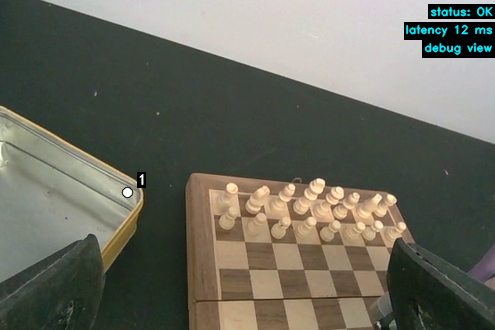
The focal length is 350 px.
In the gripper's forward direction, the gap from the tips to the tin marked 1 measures 8.3 inches.
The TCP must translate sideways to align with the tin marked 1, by 4.6 inches left.
